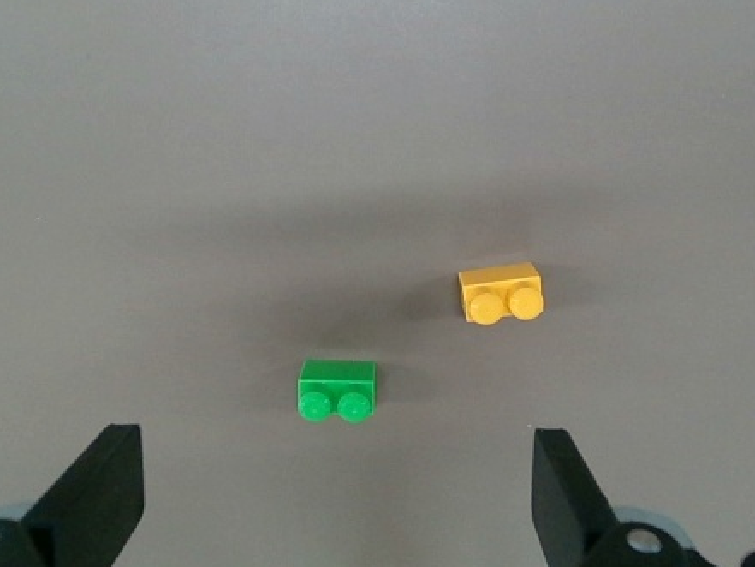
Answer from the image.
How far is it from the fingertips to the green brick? approximately 393 millimetres
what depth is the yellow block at approximately 523 millimetres
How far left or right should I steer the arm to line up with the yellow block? right: 103 millimetres
